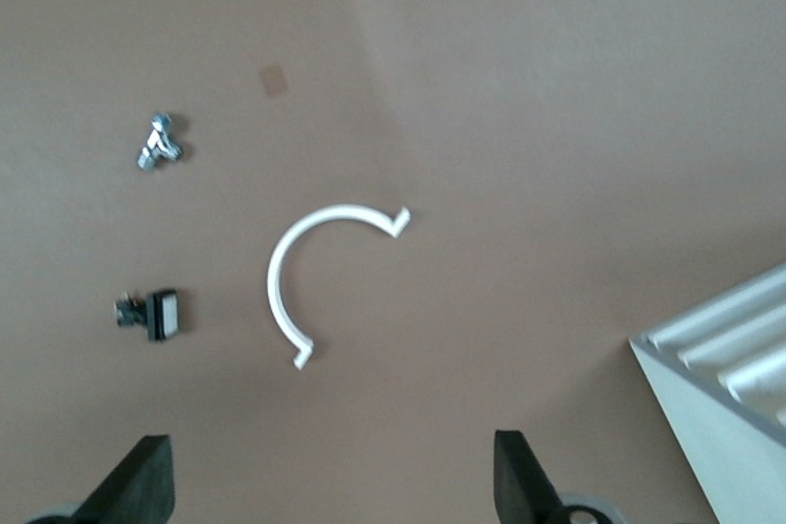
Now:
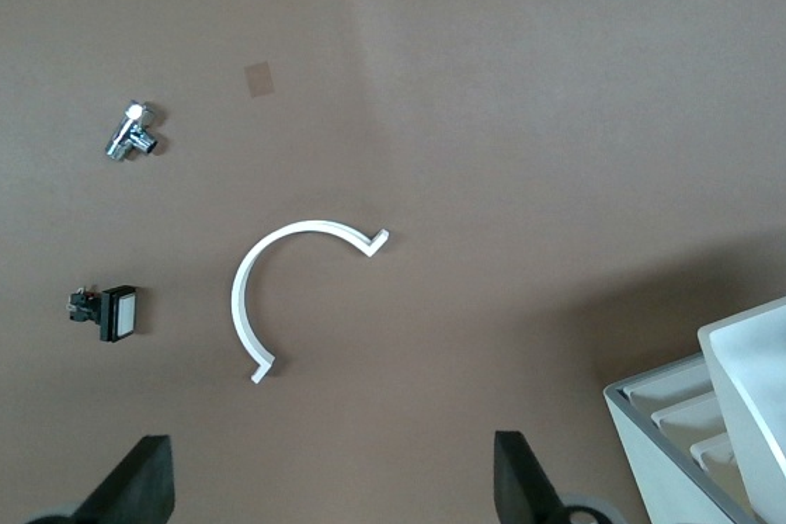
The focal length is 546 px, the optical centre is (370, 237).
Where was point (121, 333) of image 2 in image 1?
[167, 333]
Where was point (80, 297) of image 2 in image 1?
[125, 302]
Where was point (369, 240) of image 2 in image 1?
[392, 220]
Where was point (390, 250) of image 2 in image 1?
[413, 228]
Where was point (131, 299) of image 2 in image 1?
[173, 300]
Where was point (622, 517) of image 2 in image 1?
[662, 463]
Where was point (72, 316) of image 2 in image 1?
[119, 321]
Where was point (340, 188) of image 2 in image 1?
[359, 174]
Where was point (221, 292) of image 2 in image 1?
[257, 285]
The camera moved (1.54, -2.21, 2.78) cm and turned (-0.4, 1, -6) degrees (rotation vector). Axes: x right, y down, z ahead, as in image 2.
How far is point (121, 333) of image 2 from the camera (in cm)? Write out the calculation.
In image 1: (167, 333)
Lens distortion: small
With the camera's turn undone = (167, 333) rotated by (0.4, -1, 6) degrees = (148, 307)
Shift in x = 148 - 121 = 27 px
Pixels from centre = 148 - 370 = -222 px
Depth = (focal length * move right - pixels from centre * move ahead) / shift = (546 * 1.54 - (-222) * 2.78) / 27 = (840.84 - (-617.16)) / 27 = 1458 / 27 = 54.0 cm
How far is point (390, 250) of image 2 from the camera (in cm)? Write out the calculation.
In image 1: (413, 228)
Lens distortion: small
With the camera's turn undone = (413, 228) rotated by (0.4, -1, 6) degrees = (404, 228)
Shift in y = 228 - 250 = -22 px
Pixels from centre = 228 - 237 = -9 px
Depth = (focal length * move down - pixels from centre * move ahead) / shift = (546 * (-2.21) - (-9) * 2.78) / (-22) = (-1206.66 - (-25.02)) / (-22) = -1181.64 / (-22) = 53.7 cm
